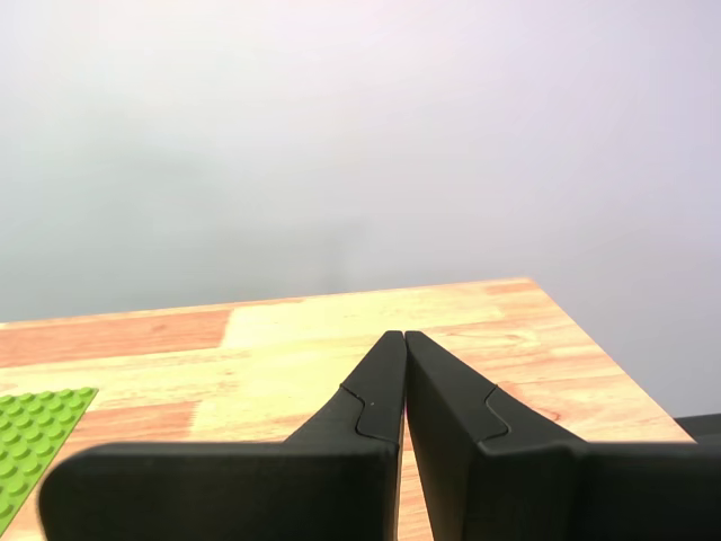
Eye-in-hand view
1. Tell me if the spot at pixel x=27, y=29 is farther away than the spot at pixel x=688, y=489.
Yes
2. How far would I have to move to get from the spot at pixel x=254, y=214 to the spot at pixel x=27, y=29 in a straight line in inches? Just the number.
21.3
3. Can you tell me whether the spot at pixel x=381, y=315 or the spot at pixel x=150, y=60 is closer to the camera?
spot at pixel x=381, y=315
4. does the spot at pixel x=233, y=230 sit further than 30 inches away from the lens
Yes
